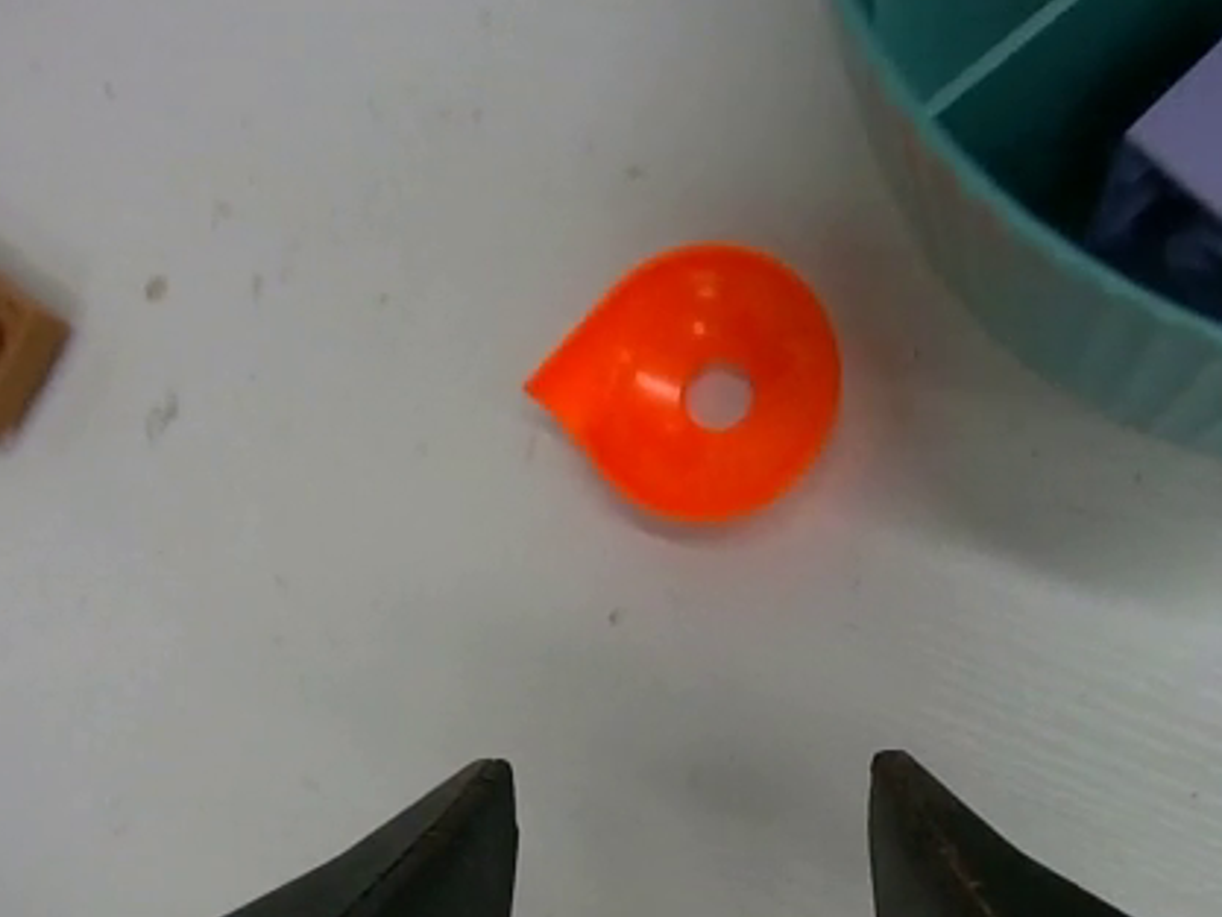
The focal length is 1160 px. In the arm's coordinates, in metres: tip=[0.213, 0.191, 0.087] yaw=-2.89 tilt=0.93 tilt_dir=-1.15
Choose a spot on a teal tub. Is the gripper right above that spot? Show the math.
Teal tub: at (1009, 42)
Going straight down, the gripper lands at: (789, 746)
Offset right in the image ~ 0.042 m
Offset up in the image ~ 0.076 m
Image right, in the arm's axes = (cos(yaw), sin(yaw)) = (cos(-2.89), sin(-2.89)) = (-0.969, -0.249)
Image up, in the arm's axes = (-sin(yaw), cos(yaw)) = (0.249, -0.969)
Move = offset right * image right + offset up * image up = 0.042 * (-0.969, -0.249) + 0.076 * (0.249, -0.969) = (-0.022, -0.084) m
Goal = tip + move = (0.213, 0.191) + (-0.022, -0.084) = (0.191, 0.107) m
Distance to move = sqrt((-0.022)**2 + (-0.084)**2) = 0.087 m
Lined up (within 0.02 m)? 0.087 >= 0.02, so no
